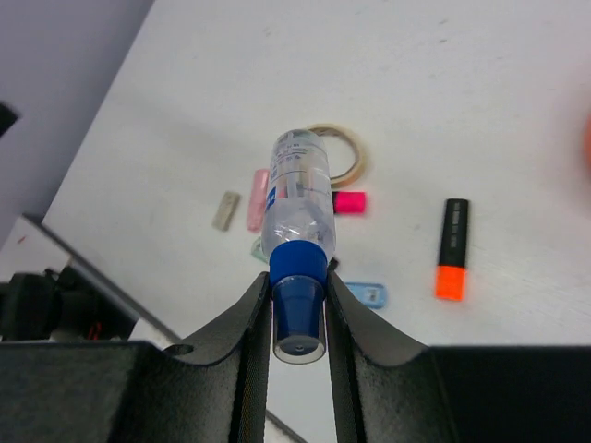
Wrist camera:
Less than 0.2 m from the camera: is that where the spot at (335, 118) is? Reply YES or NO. NO
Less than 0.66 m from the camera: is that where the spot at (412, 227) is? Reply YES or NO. YES
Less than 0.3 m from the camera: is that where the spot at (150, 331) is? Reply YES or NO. NO
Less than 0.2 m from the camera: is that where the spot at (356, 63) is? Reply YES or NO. NO
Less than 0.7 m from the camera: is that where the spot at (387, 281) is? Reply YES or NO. YES
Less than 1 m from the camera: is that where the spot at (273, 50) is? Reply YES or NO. YES
